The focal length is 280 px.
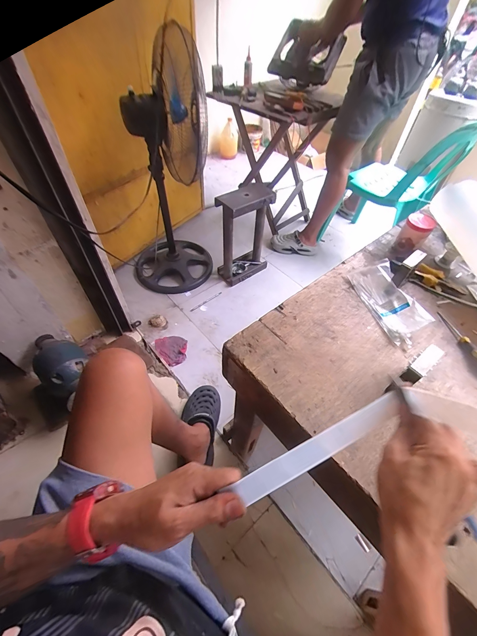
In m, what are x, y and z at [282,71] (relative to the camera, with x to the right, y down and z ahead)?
(0.225, -1.254, 1.409)

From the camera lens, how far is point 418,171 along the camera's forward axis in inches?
46.20

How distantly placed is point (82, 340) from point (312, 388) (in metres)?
0.945

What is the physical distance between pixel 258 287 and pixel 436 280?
0.950m

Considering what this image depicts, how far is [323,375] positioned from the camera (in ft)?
1.533

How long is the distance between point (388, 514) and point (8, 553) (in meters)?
0.373

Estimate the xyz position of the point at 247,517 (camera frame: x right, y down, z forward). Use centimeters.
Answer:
(2.3, 53.6, 74.3)

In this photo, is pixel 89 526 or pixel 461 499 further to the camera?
pixel 89 526

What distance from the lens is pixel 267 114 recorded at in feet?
3.899

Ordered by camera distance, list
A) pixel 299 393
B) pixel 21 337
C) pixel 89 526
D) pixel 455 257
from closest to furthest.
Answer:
pixel 89 526
pixel 299 393
pixel 455 257
pixel 21 337

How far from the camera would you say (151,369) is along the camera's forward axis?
1.037 meters

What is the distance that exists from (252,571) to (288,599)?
95 mm

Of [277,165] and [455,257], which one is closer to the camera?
[455,257]

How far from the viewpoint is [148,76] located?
42.49 inches

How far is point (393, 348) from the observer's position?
0.508 m

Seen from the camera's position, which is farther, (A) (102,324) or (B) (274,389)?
(A) (102,324)

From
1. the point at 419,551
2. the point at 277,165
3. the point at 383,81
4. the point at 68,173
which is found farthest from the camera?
the point at 277,165

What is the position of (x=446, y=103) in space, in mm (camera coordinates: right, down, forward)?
(1471, -1520, 1962)

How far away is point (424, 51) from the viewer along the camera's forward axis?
3.487 ft

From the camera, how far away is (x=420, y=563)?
0.228m

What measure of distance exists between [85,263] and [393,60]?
4.450ft

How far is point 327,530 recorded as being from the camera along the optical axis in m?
0.858

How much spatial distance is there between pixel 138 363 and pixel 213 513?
29.3 cm
